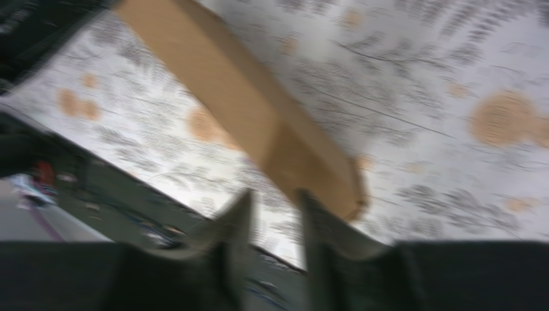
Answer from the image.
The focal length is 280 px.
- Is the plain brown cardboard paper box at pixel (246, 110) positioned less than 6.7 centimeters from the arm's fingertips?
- Yes
